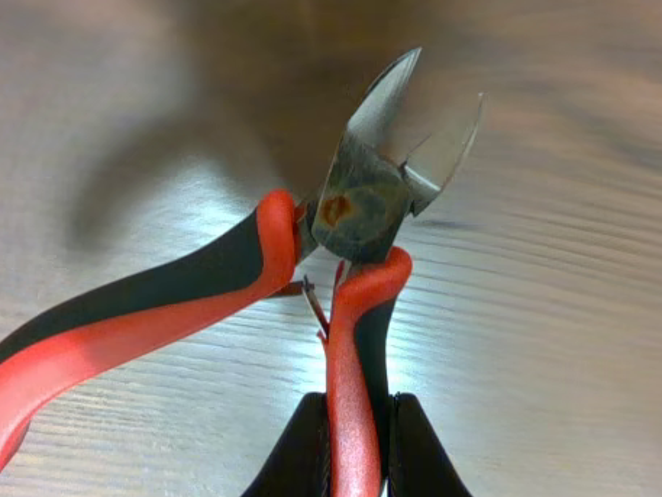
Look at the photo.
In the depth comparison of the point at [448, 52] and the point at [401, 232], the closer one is the point at [448, 52].
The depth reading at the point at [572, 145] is 12 cm.
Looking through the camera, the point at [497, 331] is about 14 cm away.
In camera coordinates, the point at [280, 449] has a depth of 7 cm.
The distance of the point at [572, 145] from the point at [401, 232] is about 5 cm.
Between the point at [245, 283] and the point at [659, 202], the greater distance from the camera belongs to the point at [659, 202].
